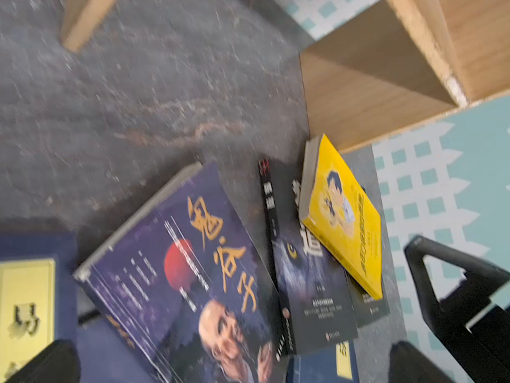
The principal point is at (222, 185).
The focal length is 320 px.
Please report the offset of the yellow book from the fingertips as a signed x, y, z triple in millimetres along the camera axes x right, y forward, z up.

(158, 363, 3)

